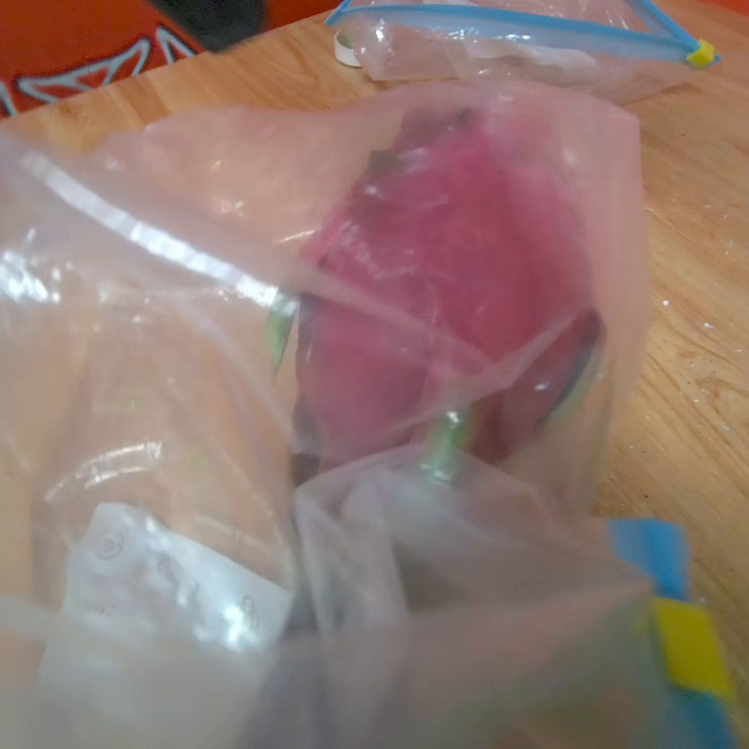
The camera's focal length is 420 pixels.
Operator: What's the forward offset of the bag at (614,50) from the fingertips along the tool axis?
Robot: about 235 millimetres
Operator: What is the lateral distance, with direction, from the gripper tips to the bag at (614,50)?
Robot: right: 160 millimetres
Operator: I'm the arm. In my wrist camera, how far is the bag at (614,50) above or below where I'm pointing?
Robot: up: 132 millimetres
